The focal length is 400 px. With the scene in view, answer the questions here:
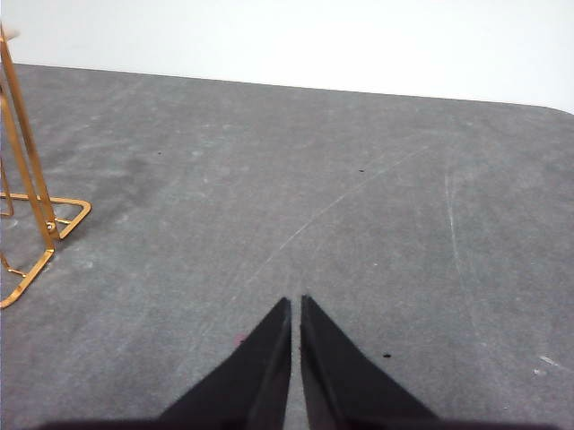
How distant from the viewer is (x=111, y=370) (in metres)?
0.229

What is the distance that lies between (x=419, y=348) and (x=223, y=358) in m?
0.122

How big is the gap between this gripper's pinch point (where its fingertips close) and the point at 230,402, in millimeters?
54

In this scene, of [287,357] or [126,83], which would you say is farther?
[126,83]

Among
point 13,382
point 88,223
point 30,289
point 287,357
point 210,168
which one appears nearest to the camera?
point 287,357

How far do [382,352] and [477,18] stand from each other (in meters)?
0.581

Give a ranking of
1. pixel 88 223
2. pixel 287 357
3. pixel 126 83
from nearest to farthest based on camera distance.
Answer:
pixel 287 357 < pixel 88 223 < pixel 126 83

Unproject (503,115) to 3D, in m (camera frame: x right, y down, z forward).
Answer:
(0.330, -0.156, 0.642)

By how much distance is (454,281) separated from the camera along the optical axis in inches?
12.22

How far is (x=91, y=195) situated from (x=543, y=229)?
1.380ft

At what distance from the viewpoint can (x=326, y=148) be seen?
1.620 feet

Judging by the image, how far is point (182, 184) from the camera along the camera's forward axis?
1.317 ft

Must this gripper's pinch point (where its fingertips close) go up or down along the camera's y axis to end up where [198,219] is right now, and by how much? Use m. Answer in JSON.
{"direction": "up", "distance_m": 0.024}

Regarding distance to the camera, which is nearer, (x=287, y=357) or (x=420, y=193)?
(x=287, y=357)

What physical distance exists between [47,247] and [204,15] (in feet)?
1.574

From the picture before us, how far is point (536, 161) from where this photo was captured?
50.5 centimetres

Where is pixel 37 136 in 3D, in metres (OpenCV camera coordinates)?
(-0.293, -0.088, 0.463)

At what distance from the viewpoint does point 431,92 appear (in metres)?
0.688

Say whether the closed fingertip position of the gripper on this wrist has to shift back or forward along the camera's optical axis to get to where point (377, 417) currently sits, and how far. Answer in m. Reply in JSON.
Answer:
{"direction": "back", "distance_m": 0.057}

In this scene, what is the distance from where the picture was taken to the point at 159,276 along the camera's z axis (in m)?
0.293

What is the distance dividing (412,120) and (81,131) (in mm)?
443

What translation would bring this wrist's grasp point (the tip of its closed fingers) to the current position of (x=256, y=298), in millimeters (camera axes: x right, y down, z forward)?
(-28, 30, 159)

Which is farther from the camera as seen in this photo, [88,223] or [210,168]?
[210,168]

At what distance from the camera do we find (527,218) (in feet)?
1.292

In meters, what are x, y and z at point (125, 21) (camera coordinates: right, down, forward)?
(-0.271, -0.308, 0.651)

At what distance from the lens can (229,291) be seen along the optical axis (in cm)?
28.6

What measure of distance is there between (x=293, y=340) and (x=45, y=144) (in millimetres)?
370
